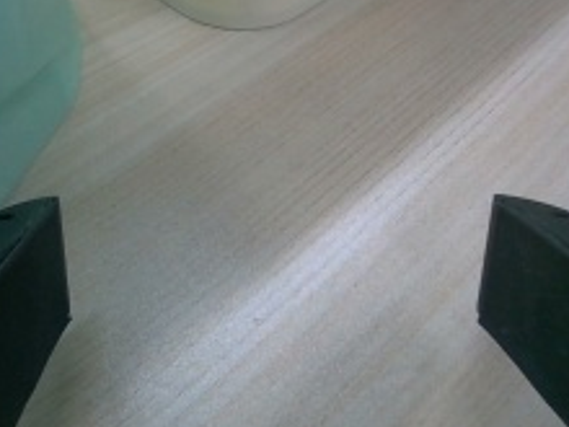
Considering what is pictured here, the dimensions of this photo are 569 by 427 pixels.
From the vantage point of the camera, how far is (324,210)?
133 mm

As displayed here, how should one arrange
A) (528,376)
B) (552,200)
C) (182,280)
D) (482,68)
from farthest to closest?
(482,68) > (552,200) > (182,280) > (528,376)

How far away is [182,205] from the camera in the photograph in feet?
0.426

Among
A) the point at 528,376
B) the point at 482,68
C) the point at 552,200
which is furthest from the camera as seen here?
the point at 482,68

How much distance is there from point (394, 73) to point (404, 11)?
1.06 inches

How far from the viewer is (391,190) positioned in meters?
0.138

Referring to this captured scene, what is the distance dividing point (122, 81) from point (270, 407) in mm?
91

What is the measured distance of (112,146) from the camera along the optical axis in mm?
136

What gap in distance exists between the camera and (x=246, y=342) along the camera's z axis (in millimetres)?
116

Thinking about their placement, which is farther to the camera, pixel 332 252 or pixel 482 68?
pixel 482 68

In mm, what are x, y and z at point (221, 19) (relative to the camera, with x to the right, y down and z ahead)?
(-18, -54, 154)

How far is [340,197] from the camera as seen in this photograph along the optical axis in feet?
0.445

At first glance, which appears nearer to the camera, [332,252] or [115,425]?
[115,425]

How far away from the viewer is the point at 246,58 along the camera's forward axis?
0.155m

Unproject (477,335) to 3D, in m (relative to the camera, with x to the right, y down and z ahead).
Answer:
(0.040, 0.025, 0.122)

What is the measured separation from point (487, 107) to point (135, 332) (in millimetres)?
108

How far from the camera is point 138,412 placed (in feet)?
0.350

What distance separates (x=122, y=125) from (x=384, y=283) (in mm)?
74

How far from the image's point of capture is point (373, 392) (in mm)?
114

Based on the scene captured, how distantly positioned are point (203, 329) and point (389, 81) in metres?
0.085

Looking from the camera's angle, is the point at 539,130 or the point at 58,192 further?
the point at 539,130

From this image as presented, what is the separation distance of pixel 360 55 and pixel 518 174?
53 mm

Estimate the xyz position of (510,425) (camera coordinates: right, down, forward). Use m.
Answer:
(0.043, 0.041, 0.114)
